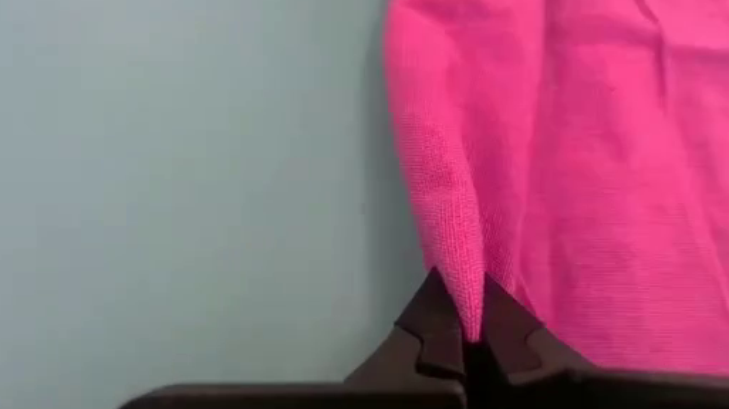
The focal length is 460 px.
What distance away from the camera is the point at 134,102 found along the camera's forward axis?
15.9 cm

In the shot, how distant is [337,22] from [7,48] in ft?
0.370

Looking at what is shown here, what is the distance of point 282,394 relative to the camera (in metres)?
0.036

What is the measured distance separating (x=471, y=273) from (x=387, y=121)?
0.258ft

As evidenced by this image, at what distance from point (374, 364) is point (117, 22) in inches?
6.67

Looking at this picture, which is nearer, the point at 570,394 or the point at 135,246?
the point at 570,394

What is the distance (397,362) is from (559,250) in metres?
0.090

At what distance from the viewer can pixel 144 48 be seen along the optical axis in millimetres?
170

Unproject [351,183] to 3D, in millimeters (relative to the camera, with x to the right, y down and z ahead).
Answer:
(-4, -6, 148)

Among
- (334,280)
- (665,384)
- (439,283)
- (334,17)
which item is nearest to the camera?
(665,384)

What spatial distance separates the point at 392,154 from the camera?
0.155 m

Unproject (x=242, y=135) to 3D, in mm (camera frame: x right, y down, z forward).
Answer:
(-39, -22, 155)

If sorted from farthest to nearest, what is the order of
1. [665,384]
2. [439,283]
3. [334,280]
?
[334,280] > [439,283] > [665,384]

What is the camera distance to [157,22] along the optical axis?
177 millimetres

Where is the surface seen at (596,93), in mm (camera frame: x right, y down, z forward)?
(81, -39, 155)

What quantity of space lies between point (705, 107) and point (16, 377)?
22.4cm

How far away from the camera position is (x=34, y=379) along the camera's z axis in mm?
117

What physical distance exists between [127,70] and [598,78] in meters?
0.164

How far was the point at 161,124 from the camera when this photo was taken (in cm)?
15.5

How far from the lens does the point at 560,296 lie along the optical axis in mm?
129

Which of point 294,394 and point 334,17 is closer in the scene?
point 294,394

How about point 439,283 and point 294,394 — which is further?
point 439,283

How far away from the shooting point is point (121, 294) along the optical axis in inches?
5.03
